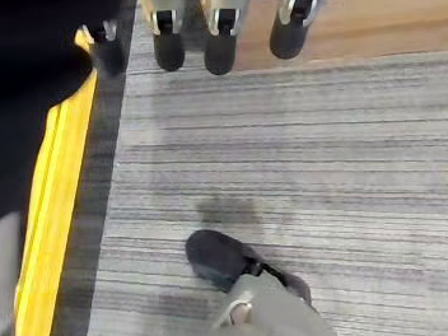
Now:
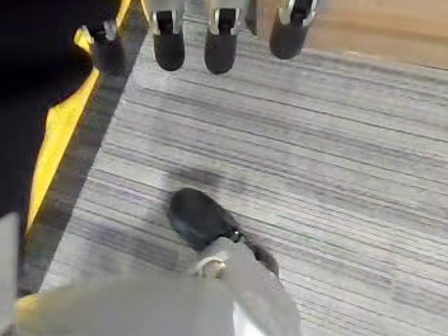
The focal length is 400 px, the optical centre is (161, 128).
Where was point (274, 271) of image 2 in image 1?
[304, 294]
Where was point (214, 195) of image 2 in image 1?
[227, 231]
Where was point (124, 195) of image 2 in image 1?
[140, 255]
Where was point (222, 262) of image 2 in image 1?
[247, 303]
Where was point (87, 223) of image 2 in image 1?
[111, 293]
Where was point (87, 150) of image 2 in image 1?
[94, 221]
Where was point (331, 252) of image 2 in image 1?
[356, 258]
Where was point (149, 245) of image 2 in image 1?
[177, 299]
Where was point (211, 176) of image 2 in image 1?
[219, 213]
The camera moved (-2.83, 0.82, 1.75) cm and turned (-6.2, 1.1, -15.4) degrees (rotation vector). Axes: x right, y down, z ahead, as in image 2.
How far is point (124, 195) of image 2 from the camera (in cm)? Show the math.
In image 1: (140, 255)
Lens distortion: small
With the camera's turn undone = (140, 255) rotated by (6.2, -1.1, 15.4) degrees = (107, 199)
Disparity in x = 107 - 124 = -17 px
Pixels from centre = 107 - 161 = -54 px
Depth = (focal length * move right - pixels from centre * move ahead) / disparity = (400 * (-2.83) - (-54) * 1.75) / (-17) = (-1132 - (-94.5)) / (-17) = -1037.5 / (-17) = 61.0 cm
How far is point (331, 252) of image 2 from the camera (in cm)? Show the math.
In image 1: (356, 258)
Lens distortion: small
With the camera's turn undone = (356, 258) rotated by (6.2, -1.1, 15.4) degrees = (306, 255)
Disparity in x = 306 - 331 = -25 px
Pixels from centre = 306 - 161 = 145 px
Depth = (focal length * move right - pixels from centre * move ahead) / disparity = (400 * (-2.83) - 145 * 1.75) / (-25) = (-1132 - 253.75) / (-25) = -1385.75 / (-25) = 55.4 cm
